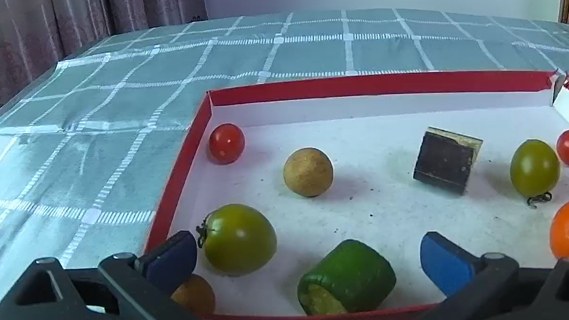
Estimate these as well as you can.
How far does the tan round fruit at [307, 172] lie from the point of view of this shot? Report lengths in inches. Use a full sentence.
Measured from the camera, the tan round fruit at [307, 172] is 8.1 in away.
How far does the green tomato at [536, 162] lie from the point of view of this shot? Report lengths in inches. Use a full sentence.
Measured from the camera, the green tomato at [536, 162] is 7.5 in away.
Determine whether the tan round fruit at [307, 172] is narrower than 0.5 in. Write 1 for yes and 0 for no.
0
